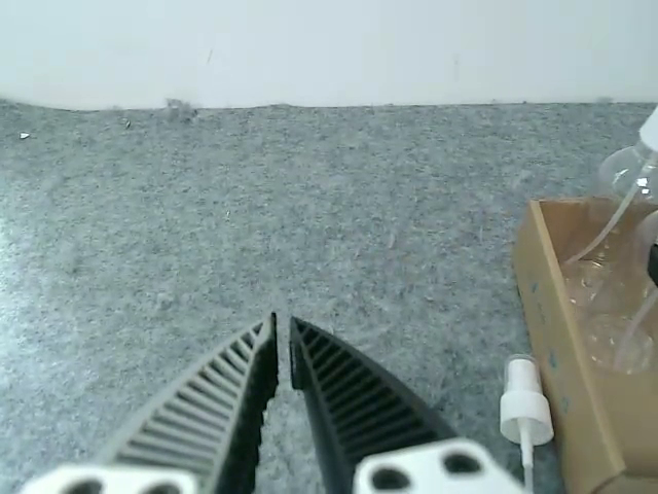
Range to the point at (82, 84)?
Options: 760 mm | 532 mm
532 mm
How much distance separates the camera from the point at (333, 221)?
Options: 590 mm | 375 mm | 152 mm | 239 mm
375 mm
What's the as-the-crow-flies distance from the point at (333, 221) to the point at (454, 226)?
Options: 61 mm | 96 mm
96 mm
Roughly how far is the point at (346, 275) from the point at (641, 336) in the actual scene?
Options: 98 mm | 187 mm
187 mm
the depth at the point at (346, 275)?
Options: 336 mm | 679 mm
336 mm
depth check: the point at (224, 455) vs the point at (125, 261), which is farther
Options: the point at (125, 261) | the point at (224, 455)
the point at (125, 261)
